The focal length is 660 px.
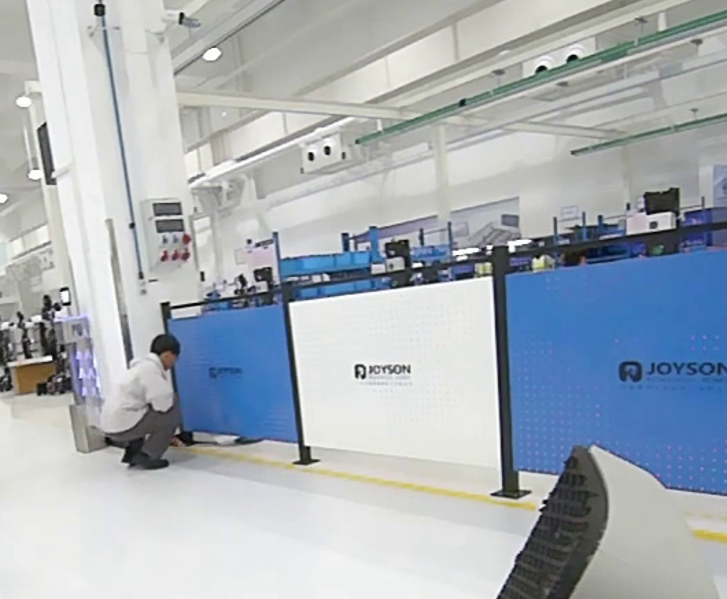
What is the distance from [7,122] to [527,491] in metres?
4.95

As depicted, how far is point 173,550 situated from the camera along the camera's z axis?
2.73 meters

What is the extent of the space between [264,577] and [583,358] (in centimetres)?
165.4

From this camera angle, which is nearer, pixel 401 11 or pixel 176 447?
pixel 176 447

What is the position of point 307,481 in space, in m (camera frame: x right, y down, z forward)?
(-0.341, 1.014, 3.606)

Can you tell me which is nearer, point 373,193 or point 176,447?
point 176,447

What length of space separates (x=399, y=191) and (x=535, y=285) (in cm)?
299.5

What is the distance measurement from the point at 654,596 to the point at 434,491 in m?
3.36

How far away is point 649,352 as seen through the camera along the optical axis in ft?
9.52

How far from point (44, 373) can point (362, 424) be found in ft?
9.48

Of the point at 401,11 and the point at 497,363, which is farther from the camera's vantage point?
the point at 401,11

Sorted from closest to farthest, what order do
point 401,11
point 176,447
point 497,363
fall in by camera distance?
point 497,363 < point 176,447 < point 401,11

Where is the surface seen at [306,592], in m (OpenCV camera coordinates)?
(-0.216, 1.061, 2.276)

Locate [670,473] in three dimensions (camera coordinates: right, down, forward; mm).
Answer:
(1220, 717, 2882)

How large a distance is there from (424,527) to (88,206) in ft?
7.97

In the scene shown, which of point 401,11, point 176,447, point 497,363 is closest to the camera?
point 497,363

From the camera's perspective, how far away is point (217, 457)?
4.25 meters

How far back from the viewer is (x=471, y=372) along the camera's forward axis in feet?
10.99

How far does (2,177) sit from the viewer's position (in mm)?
5399

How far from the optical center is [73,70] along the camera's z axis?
3.46 metres

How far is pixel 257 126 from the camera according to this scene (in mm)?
5995

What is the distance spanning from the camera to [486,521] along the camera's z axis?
2884mm

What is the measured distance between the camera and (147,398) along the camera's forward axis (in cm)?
392.2
